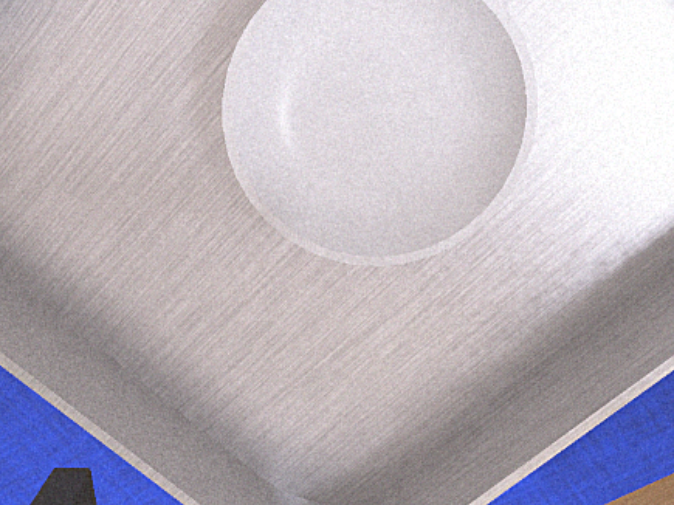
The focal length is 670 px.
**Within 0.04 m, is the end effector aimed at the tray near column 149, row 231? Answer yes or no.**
No

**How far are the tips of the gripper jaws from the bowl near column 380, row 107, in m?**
0.132 m

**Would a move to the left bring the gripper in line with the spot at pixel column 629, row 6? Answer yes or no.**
No

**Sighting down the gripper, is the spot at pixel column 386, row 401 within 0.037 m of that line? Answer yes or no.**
No

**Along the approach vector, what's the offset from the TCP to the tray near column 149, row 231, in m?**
0.133 m

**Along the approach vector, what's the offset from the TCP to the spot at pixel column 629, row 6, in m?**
0.128 m

